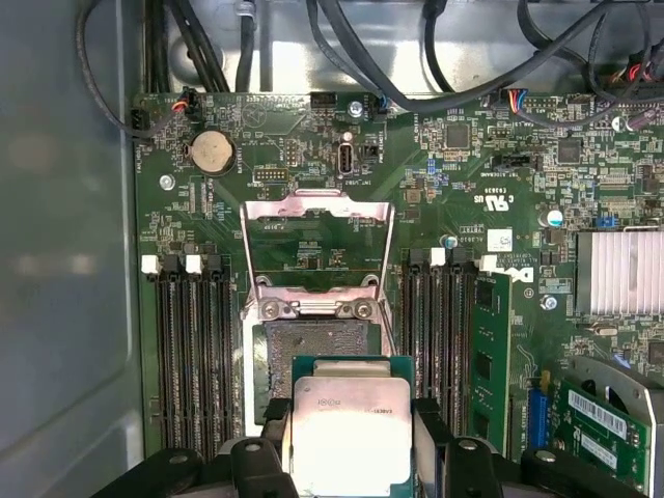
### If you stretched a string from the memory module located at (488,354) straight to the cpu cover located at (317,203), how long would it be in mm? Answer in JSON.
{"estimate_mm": 109}

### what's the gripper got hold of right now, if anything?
It's holding a square processor with a silver metal lid.

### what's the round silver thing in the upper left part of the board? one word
Battery

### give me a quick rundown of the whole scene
A camera looks down into an open metal computer chassis with a green circuit board inside. A black gripper at the bottom has a chip near an open socket, with rows of slots on both sides of it. Dark cables run across the top and a silver finned heatsink sits at the right.

